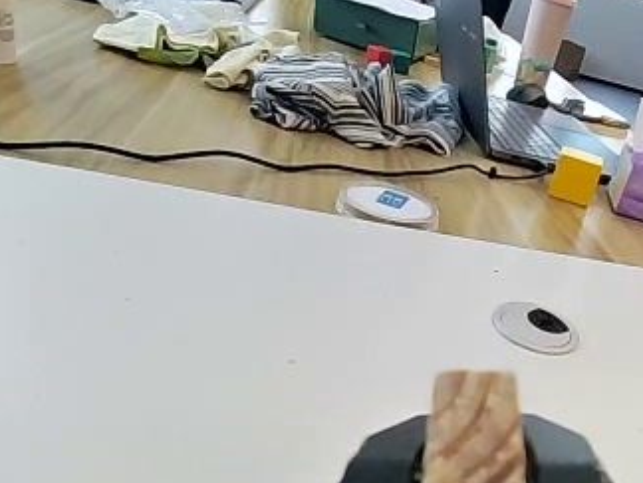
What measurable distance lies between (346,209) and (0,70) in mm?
364

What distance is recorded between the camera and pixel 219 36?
913 mm

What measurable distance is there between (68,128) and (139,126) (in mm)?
58

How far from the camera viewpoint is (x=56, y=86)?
67.5 cm

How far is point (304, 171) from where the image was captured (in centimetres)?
60.4

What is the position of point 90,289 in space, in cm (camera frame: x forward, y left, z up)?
(34.3, 11.4, -2.7)

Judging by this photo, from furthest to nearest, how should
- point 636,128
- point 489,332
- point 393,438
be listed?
point 636,128, point 489,332, point 393,438

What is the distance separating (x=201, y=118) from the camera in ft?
2.209

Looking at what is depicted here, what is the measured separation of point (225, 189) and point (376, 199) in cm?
12.1

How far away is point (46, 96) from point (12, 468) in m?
0.475

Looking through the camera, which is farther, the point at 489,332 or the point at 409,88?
the point at 409,88

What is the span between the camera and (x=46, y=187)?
433 mm

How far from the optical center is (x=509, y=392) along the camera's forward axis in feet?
0.258

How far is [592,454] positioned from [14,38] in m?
0.757

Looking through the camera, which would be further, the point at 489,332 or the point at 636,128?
the point at 636,128

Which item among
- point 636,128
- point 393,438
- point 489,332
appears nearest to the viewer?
point 393,438

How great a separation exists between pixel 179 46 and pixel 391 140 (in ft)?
0.933

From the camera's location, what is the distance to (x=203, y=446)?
25.3cm

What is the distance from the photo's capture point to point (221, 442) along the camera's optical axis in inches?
10.07

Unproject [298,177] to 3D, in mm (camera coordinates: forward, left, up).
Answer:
(586, 18, 54)

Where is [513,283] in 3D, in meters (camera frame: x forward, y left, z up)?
(0.426, -0.138, -0.027)

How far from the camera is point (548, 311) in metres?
0.398

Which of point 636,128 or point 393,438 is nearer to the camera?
point 393,438
